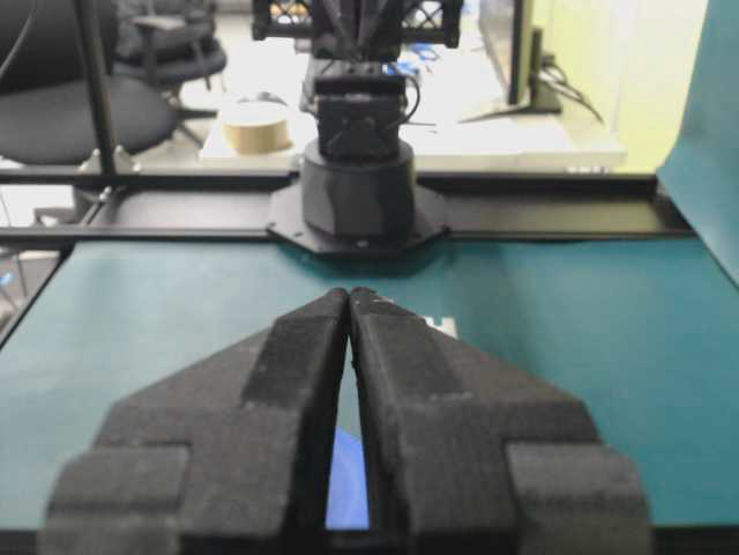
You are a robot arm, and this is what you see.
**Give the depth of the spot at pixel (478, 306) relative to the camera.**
roughly 70.4 cm

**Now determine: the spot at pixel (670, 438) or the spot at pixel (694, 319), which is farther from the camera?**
the spot at pixel (694, 319)

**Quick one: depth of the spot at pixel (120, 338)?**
roughly 65.4 cm

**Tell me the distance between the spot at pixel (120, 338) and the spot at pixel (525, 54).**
roughly 89.6 cm

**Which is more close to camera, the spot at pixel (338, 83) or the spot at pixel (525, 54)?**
the spot at pixel (338, 83)

